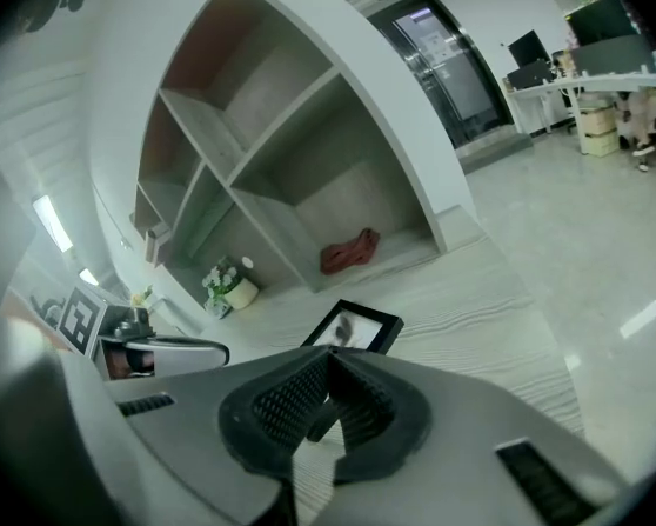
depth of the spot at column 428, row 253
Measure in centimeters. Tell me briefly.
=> The depth of the spot at column 428, row 253 is 25.4 cm.
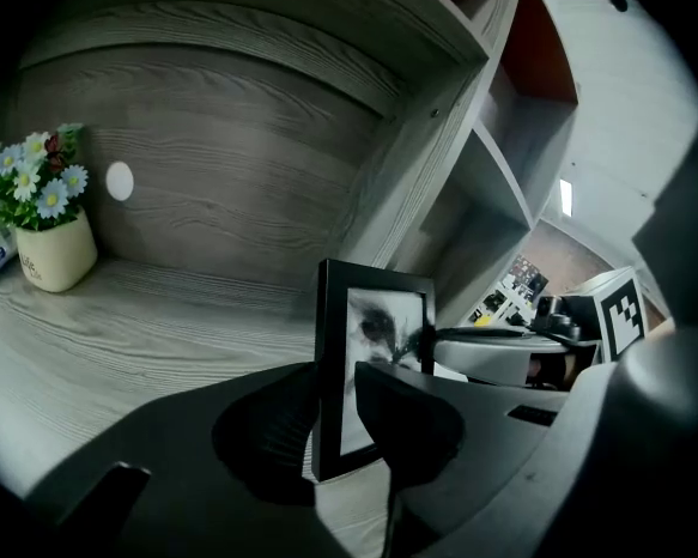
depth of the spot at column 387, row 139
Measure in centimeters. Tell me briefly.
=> The depth of the spot at column 387, row 139 is 16.7 cm.
